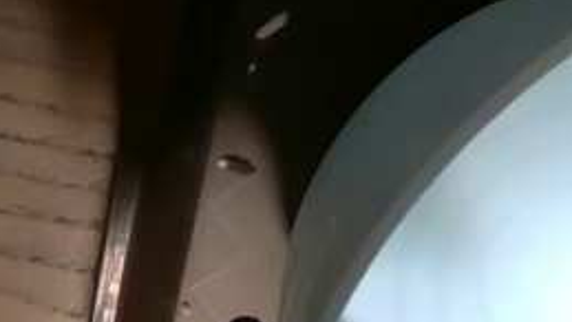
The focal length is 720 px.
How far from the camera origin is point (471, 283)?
0.450 ft

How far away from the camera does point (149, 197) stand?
0.129 metres

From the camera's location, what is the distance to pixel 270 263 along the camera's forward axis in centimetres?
13.7

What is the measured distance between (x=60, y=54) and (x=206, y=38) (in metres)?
0.024

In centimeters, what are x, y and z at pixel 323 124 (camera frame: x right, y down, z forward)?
(0.7, -0.7, 12.8)

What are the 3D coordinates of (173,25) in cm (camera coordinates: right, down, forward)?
(-1.9, -2.3, 11.8)

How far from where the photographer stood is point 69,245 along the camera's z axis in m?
0.131

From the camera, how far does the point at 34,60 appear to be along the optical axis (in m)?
0.118

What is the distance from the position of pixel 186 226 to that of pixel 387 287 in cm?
3.8

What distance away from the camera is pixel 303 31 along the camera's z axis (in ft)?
0.399

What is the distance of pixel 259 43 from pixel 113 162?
3.3 cm

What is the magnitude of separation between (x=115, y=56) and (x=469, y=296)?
78mm

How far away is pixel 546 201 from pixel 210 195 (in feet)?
0.202

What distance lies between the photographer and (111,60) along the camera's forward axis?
119 millimetres

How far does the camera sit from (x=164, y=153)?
0.415 ft

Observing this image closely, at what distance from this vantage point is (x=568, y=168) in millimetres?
132

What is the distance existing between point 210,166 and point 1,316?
0.161 feet

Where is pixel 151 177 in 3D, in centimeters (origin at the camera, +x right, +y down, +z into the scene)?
(-2.4, 0.3, 12.8)
